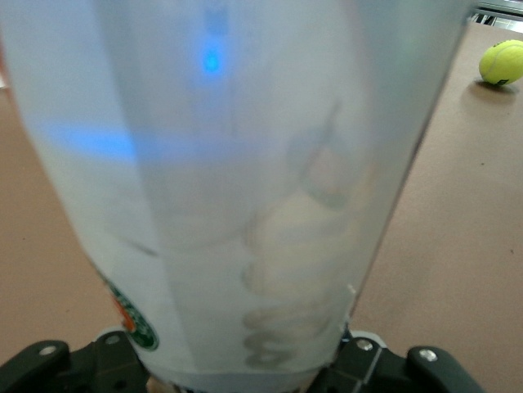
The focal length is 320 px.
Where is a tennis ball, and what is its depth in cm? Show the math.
Pixel: (502, 60)
Edges: (500, 42), (500, 85)
Size in pixels = 85 - 42 = 43 px
Physical size ≈ 6.5 cm
Depth = focal length × physical size / size in pixels = 320 × 6.5 / 43 = 48.4 cm
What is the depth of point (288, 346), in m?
0.087
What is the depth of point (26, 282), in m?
0.197
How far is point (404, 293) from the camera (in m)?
0.215
